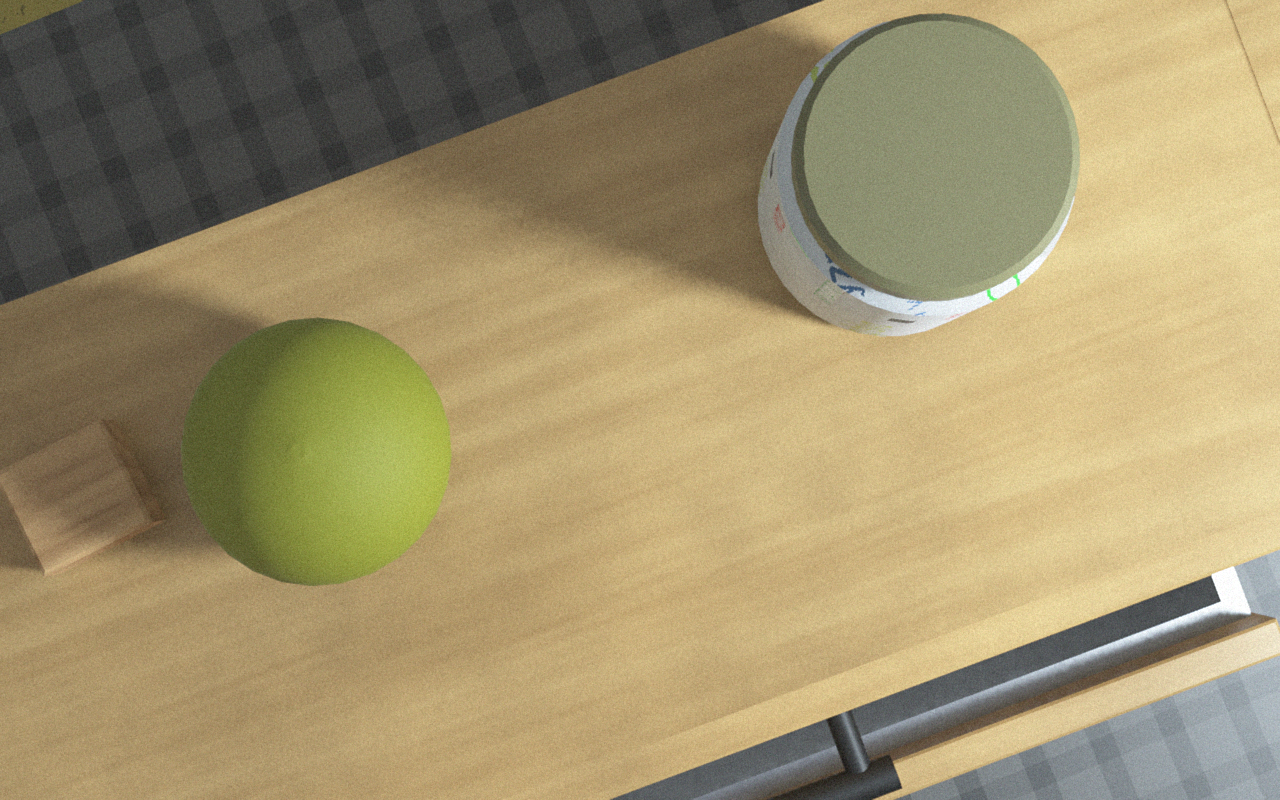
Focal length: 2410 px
the block at pixel 79,497–the jar at pixel 918,175 distance - 23.5 centimetres.
the ball at pixel 316,451 depth (from camera) - 56.7 centimetres.
camera-to-jar at pixel 918,175 distance - 52.2 centimetres.
range to the block at pixel 79,497 - 61.3 centimetres.
pixel 355,389 or pixel 761,799 in front - Pixel 355,389.
estimated depth of pixel 1042,221 - 52.1 centimetres.
pixel 1085,734 to pixel 1205,159 depth separation - 31.3 centimetres.
